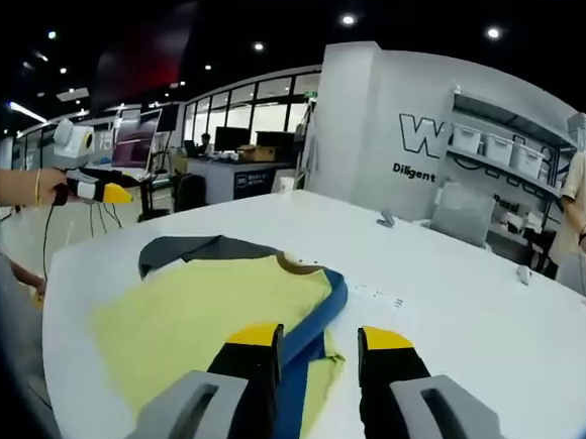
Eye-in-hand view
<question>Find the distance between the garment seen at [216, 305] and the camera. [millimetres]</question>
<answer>311mm</answer>
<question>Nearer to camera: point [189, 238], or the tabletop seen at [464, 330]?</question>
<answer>The tabletop seen at [464, 330]</answer>
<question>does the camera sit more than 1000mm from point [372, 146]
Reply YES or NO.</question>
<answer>YES</answer>
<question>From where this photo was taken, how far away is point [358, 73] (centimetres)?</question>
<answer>212.0cm</answer>
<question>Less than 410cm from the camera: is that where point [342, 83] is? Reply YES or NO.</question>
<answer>YES</answer>
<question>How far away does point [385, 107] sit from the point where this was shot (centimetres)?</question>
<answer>222.1cm</answer>
